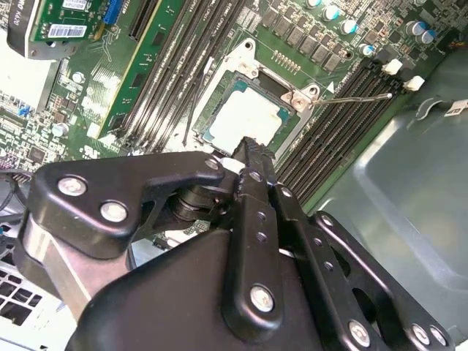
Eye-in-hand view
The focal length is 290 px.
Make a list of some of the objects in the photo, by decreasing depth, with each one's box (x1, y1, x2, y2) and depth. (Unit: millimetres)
1. blue connector: [18, 105, 31, 116]; 220 mm
2. cylindrical capacitor: [52, 123, 69, 137]; 218 mm
3. green computer motherboard: [0, 0, 468, 210]; 206 mm
4. black memory slot: [155, 0, 246, 149]; 191 mm
5. cylindrical capacitor: [359, 44, 374, 57]; 190 mm
6. white plastic connector: [403, 75, 425, 91]; 188 mm
7. cylindrical capacitor: [416, 30, 436, 45]; 185 mm
8. white plastic connector: [382, 58, 403, 75]; 184 mm
9. cylindrical capacitor: [405, 20, 426, 36]; 184 mm
10. cylindrical capacitor: [340, 20, 358, 34]; 183 mm
11. black memory slot: [129, 0, 160, 41]; 181 mm
12. cylindrical capacitor: [322, 5, 339, 21]; 180 mm

